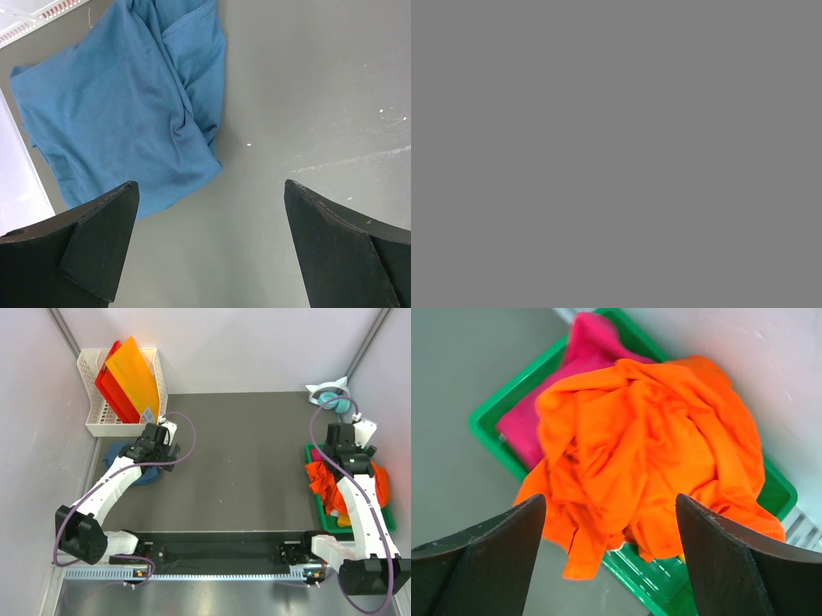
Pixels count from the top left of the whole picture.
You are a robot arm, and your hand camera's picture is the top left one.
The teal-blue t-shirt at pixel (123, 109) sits 176 millimetres from the gripper's fingertips.
